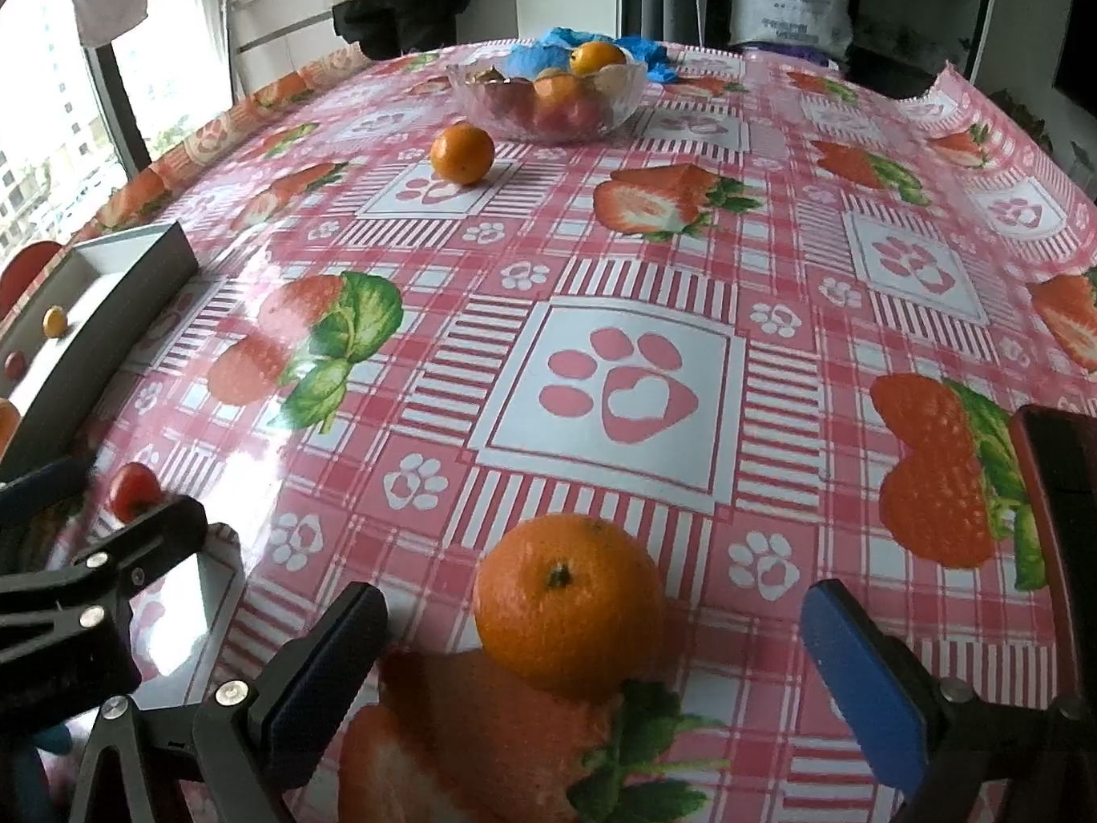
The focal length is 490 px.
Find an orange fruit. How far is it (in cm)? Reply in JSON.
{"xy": [570, 599], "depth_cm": 8.7}
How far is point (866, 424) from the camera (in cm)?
14.4
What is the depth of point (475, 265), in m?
0.190
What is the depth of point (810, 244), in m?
0.200
